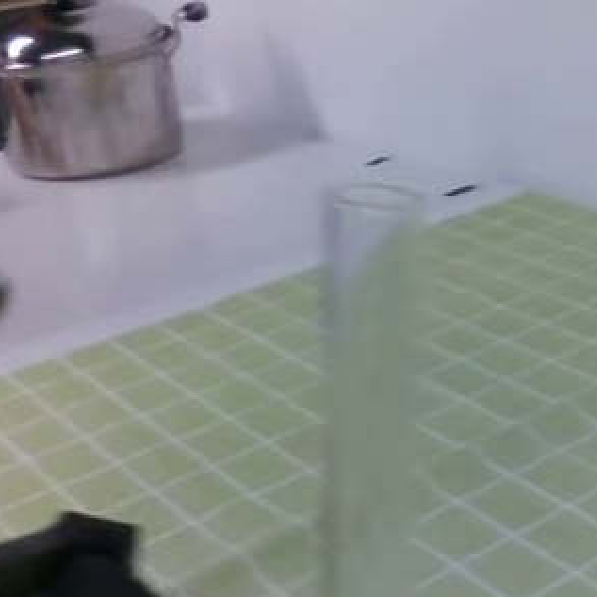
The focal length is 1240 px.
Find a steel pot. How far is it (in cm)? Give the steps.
Location: (78, 80)
Edge pixels: (80, 11), (83, 178)
Size in pixels = √((83 - 80)² + (178 - 11)²) = 167 px
Physical size ≈ 17.7 cm
Depth = focal length × physical size / size in pixels = 1240 × 17.7 / 167 = 131.4 cm
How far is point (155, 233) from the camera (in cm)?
114.2
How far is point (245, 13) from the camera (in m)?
1.461
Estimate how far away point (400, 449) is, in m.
0.749
